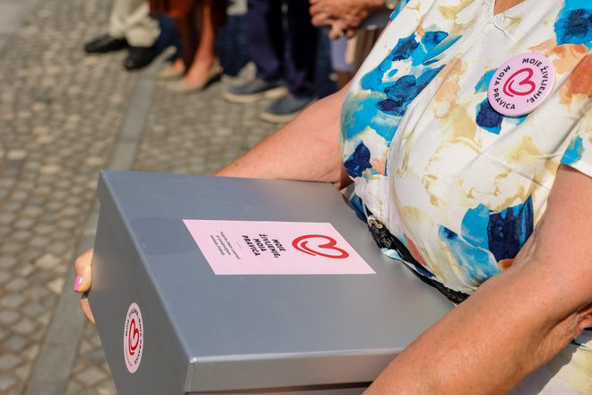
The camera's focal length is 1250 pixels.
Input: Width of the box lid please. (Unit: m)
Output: Approximately 0.21 meters.
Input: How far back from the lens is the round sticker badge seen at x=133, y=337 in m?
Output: That's 1.26 meters.
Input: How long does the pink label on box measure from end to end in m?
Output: 0.18 meters or so.
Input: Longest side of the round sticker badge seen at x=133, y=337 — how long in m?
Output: It measures roughly 0.07 meters.
